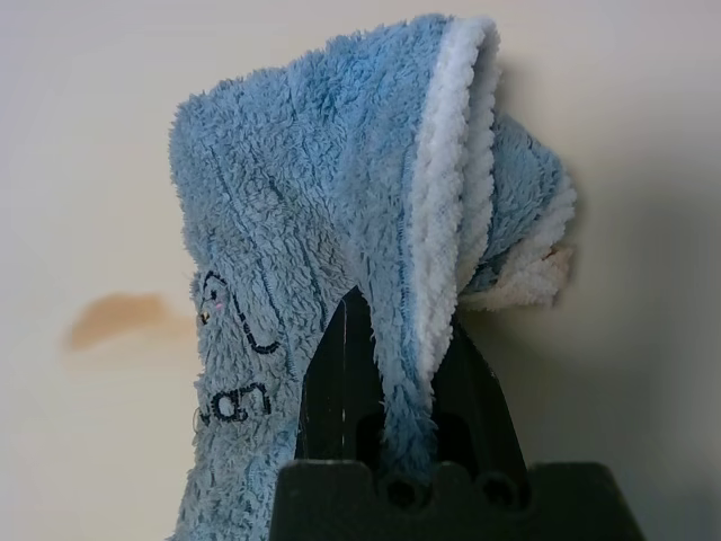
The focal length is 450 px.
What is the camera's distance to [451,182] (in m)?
0.098

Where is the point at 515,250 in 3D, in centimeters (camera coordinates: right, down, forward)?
(4.3, -0.5, 11.9)

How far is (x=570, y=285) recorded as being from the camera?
128mm

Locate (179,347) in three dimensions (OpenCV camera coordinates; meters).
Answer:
(-0.060, 0.027, 0.152)

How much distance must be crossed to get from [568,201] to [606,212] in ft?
0.055

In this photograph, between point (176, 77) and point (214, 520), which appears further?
point (176, 77)

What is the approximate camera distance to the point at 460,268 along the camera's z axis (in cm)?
10.8

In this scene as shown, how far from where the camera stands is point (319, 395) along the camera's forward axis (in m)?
0.085

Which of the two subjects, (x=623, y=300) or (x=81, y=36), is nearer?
(x=623, y=300)

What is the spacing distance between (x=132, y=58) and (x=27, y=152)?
0.204ft

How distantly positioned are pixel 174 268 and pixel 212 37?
0.095 metres

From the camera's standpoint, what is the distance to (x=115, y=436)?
0.151m

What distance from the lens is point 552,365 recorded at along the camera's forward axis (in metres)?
0.127

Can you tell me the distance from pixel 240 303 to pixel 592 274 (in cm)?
10.1

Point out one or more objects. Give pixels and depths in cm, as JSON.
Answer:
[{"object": "blotch", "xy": [124, 320], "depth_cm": 16.0}]

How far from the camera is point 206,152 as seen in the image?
0.423ft

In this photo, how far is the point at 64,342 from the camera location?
165 millimetres
